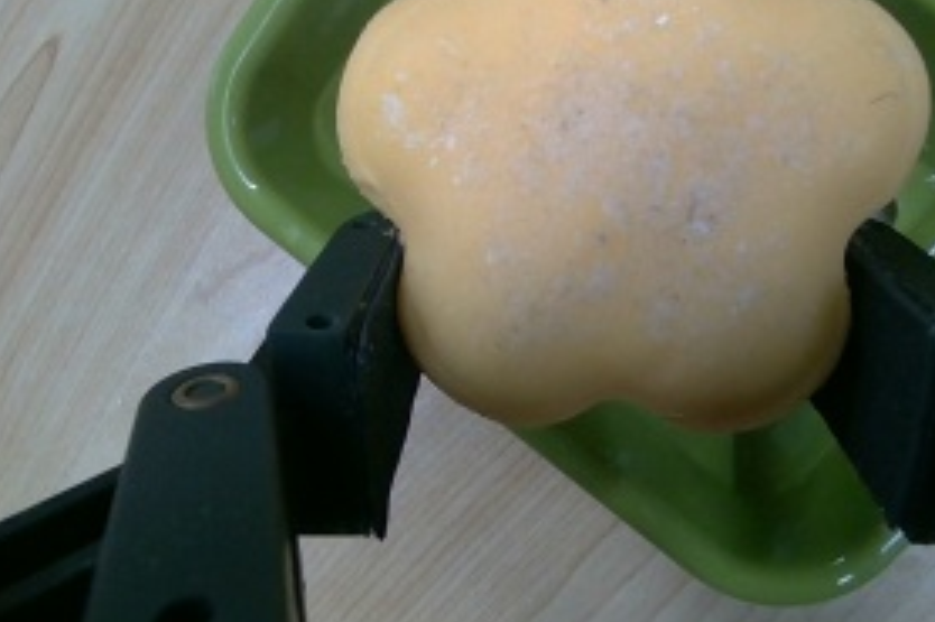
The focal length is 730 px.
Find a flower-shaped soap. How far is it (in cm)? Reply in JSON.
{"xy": [630, 109], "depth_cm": 7.4}
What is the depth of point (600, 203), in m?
0.075
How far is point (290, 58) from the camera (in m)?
0.117
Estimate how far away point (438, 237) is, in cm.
7.8
